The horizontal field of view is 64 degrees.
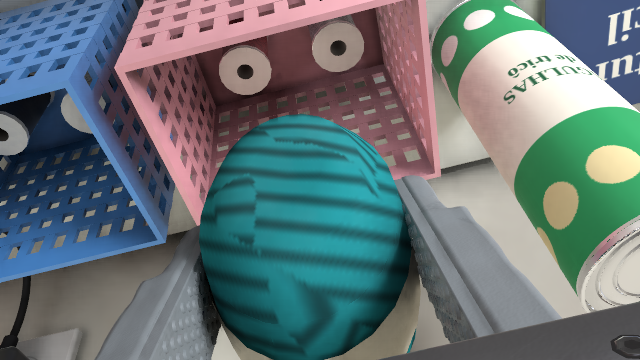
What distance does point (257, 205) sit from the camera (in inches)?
5.56

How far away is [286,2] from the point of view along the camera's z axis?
8.91 inches

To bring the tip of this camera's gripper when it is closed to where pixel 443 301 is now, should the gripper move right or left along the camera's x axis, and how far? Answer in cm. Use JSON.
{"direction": "right", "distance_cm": 3.1}

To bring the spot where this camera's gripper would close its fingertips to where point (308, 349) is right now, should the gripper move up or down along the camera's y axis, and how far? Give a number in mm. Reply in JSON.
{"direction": "down", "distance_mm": 24}

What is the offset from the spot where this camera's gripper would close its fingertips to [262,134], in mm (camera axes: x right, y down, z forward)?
(-15, -33, -16)

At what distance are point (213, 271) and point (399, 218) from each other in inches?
2.12

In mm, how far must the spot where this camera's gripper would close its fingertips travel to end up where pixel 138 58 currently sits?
104

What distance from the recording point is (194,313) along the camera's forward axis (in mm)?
141

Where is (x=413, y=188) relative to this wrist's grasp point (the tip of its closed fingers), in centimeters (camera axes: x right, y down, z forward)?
(3.3, -1.6, -2.0)

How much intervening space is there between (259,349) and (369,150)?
6.8 cm

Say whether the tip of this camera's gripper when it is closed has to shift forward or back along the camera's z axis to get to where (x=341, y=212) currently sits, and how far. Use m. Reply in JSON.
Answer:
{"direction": "back", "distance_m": 0.051}

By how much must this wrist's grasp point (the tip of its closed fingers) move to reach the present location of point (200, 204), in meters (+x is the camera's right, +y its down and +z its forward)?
(-0.060, -0.005, 0.091)

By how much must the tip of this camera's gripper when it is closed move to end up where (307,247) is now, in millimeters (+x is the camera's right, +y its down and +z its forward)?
(0, -2, -57)

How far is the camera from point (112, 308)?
0.413 metres

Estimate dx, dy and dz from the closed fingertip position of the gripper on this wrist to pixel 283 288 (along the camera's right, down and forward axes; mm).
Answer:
(-6, 8, -58)

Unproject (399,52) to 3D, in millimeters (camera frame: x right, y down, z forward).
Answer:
(44, -71, 287)

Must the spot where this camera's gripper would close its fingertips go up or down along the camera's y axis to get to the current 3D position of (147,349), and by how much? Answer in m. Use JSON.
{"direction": "down", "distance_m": 0.018}

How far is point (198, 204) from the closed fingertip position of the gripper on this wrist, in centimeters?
10.6

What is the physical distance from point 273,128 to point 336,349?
0.245 feet

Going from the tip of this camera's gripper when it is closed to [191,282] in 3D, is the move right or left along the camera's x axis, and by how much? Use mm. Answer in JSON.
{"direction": "left", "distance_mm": 32}
